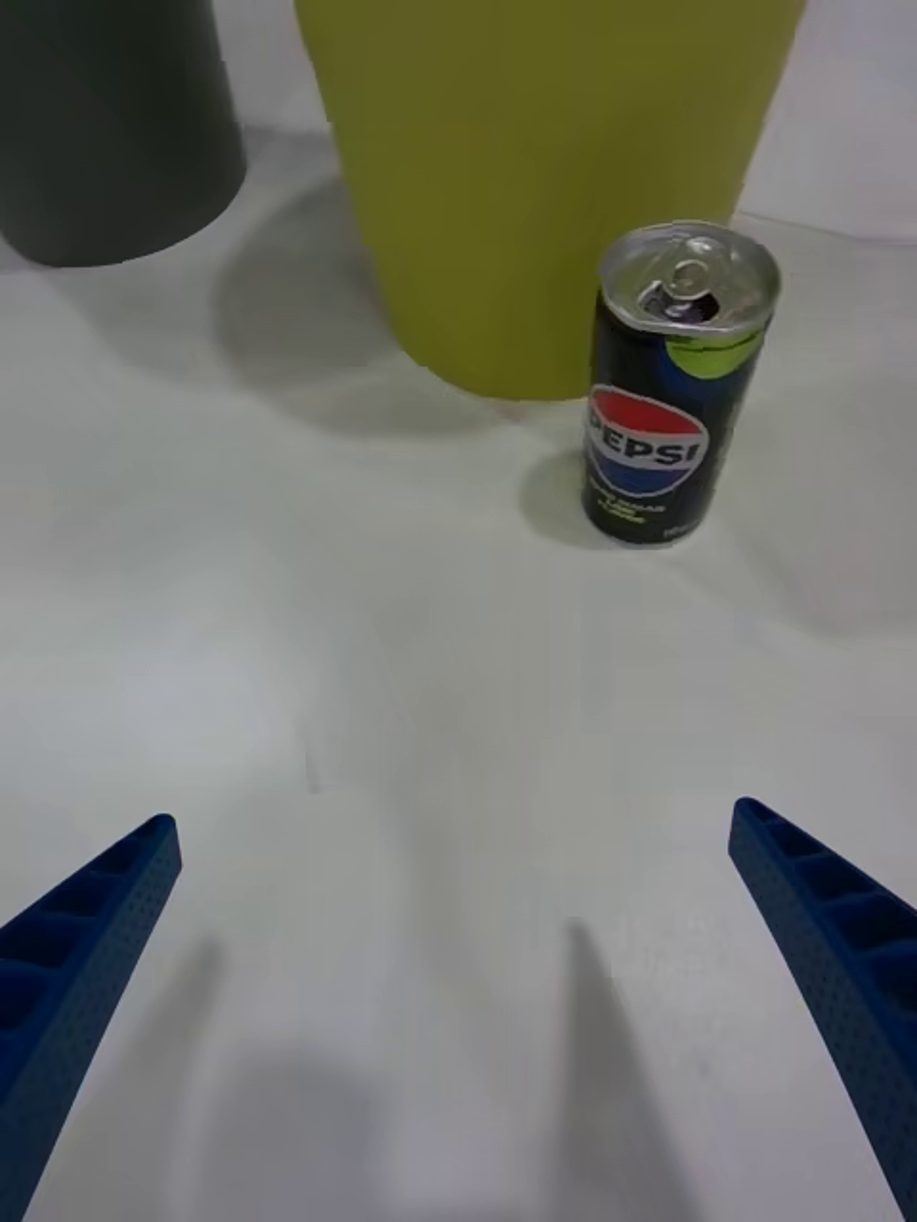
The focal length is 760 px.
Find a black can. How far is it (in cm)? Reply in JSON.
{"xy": [669, 388], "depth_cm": 22.4}
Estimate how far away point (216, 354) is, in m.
0.374
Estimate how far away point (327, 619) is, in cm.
28.8
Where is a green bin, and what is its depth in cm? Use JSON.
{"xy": [537, 170], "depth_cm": 24.4}
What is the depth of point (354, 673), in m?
0.275
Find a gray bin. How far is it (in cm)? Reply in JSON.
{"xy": [104, 125], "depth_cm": 36.2}
